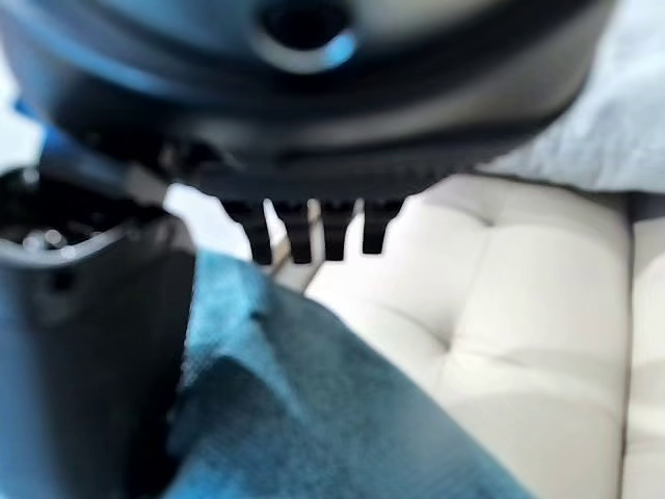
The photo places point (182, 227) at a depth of 6.8 cm.
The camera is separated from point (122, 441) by 7.0 cm.
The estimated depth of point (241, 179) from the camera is 6.7 cm.
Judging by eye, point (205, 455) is 8.5 cm from the camera.
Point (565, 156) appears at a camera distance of 37.2 cm.
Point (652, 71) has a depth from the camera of 27.5 cm.
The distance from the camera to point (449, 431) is 11.3 cm.
